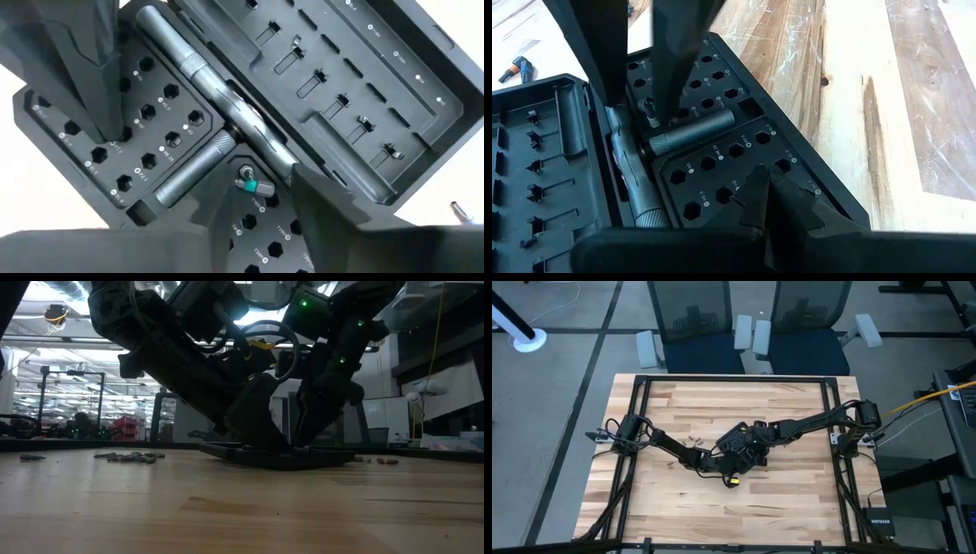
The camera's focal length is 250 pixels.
- forward fingertip travel left to the black tool case located at (x=355, y=83) (centimeters): 4.6
- finger-to-grey metal driver located at (x=197, y=68) gap (centimeters): 6.4
- offset from gripper axis to the black tool case located at (x=355, y=83) (centimeters; count left and up as positive): (-5.4, 3.5)
